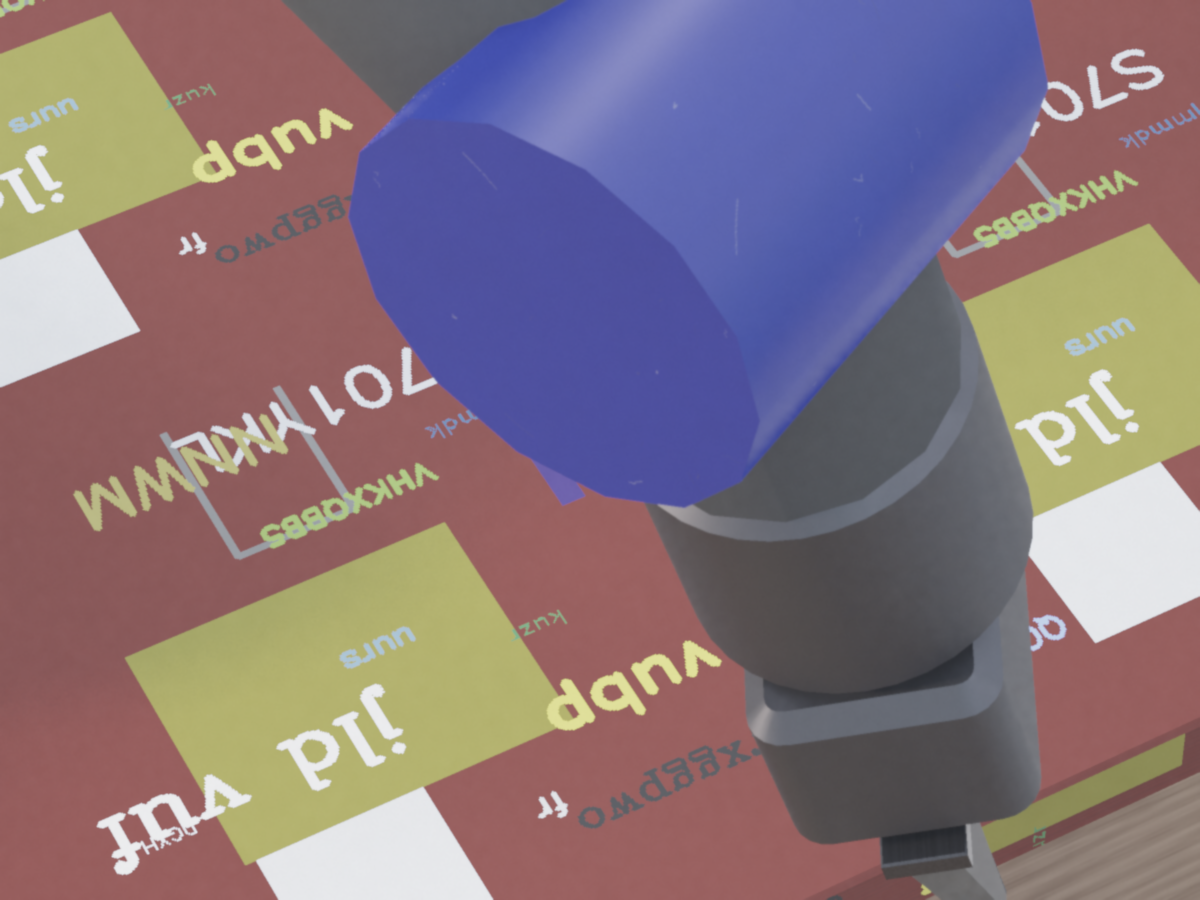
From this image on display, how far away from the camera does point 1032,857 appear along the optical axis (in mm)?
2256

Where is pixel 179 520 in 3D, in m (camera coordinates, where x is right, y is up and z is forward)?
(-0.137, -0.023, 1.514)

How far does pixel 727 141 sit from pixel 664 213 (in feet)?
0.063

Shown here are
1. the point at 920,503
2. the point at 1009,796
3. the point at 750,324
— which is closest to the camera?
the point at 750,324

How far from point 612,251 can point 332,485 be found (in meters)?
0.750

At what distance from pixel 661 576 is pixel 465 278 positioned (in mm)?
687

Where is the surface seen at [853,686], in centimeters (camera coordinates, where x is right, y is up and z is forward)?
(5.0, -4.6, 90.6)

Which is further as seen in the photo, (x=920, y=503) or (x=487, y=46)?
(x=920, y=503)

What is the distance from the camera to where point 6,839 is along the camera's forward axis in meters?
1.434

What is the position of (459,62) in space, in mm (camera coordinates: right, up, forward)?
(-24, 67, 801)

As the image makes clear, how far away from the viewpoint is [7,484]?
1.526 m

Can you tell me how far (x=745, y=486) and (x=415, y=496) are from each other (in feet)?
2.188

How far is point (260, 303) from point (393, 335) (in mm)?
48

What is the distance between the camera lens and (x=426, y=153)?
0.792 metres

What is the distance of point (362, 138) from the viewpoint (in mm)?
1622

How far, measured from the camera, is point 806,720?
91.3 centimetres

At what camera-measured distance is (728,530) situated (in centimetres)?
86.8

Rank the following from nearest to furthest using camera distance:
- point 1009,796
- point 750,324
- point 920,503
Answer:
point 750,324, point 920,503, point 1009,796

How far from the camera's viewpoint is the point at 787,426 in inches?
31.87

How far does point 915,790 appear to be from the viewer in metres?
0.929

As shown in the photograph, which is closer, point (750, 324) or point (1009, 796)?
point (750, 324)

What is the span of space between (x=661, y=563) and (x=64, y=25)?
32.9cm
